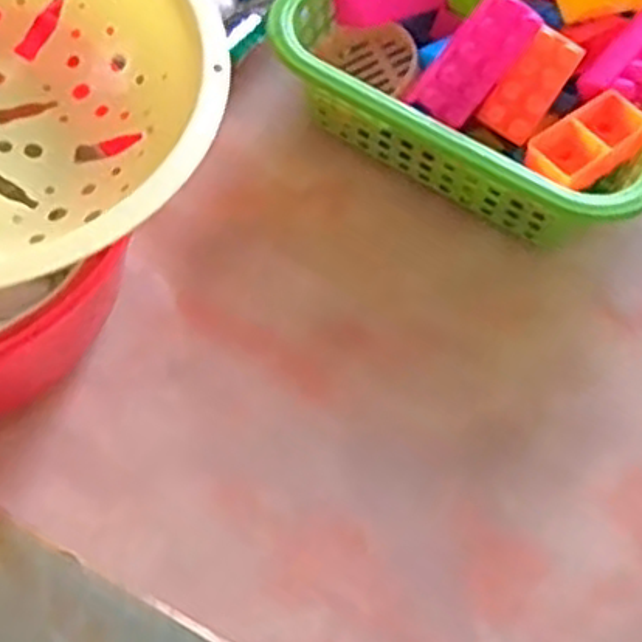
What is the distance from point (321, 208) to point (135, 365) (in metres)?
0.139

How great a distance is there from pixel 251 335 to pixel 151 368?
0.178 feet

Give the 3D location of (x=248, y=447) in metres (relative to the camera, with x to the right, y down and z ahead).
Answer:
(-0.035, 0.059, 0.467)

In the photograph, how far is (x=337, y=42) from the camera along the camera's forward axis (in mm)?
552

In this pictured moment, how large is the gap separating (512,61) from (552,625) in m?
0.275

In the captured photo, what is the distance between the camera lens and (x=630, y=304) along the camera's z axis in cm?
52.8

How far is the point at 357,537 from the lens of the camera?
0.453 metres

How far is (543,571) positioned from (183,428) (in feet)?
0.584

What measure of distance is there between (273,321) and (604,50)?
0.764 ft

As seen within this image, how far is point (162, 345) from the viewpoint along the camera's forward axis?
48.8 centimetres

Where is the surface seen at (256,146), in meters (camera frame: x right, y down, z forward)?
(-0.038, -0.101, 0.551)

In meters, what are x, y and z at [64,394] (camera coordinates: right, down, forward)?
(-0.124, 0.035, 0.466)

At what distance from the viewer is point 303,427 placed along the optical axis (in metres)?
0.476

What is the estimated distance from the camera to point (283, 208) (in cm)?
53.8

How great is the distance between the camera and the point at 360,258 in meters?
0.525

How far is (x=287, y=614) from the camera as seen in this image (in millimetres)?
433

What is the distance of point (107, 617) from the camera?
1.384ft

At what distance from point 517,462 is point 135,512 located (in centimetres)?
18.3
